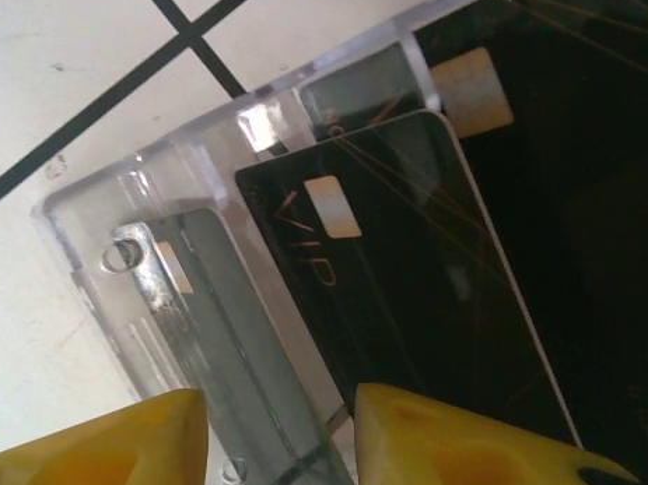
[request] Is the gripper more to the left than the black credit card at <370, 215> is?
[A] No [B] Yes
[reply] B
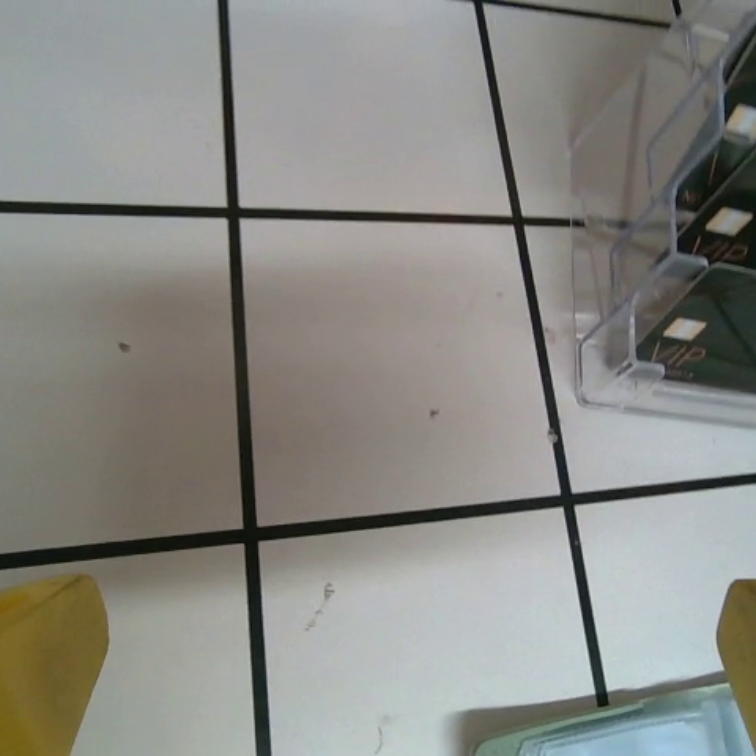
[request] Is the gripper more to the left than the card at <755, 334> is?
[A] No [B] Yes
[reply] B
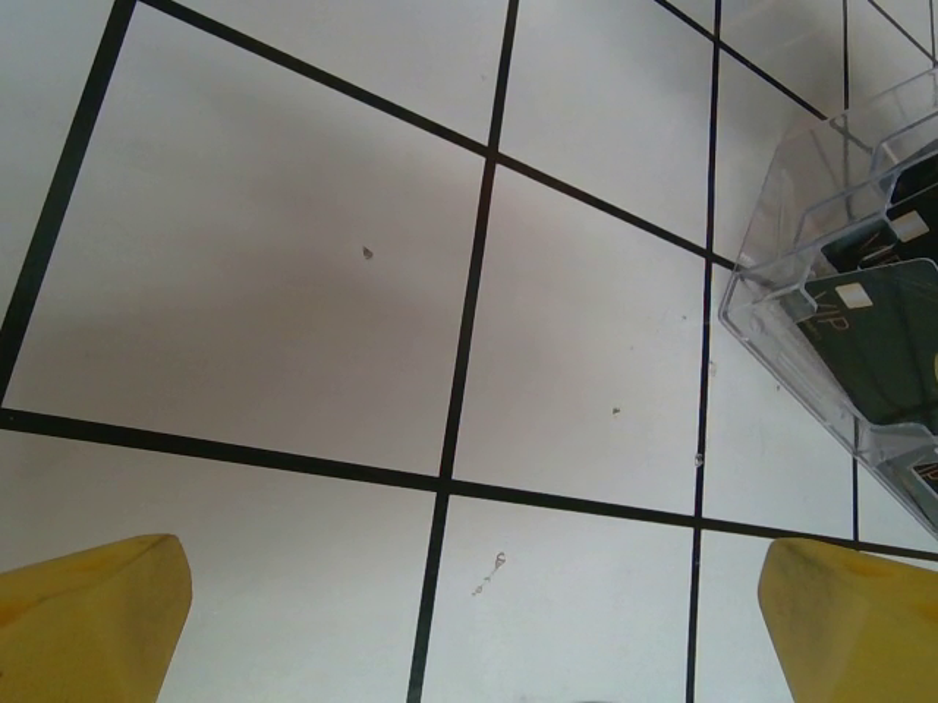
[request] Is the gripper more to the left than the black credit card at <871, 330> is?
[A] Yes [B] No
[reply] A
